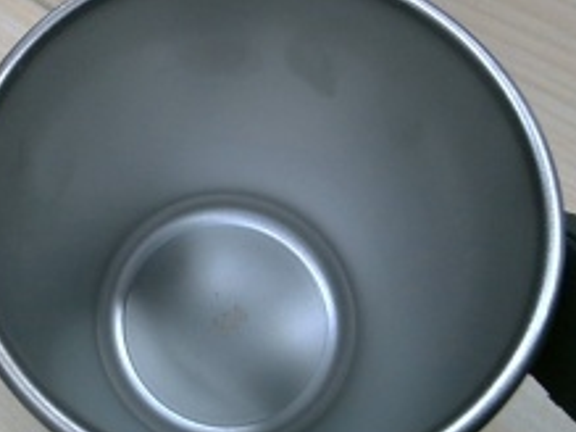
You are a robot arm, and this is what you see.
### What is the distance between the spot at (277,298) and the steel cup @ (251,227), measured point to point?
17 mm.

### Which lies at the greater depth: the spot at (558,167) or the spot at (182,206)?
The spot at (558,167).

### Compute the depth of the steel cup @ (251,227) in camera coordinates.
127 mm.

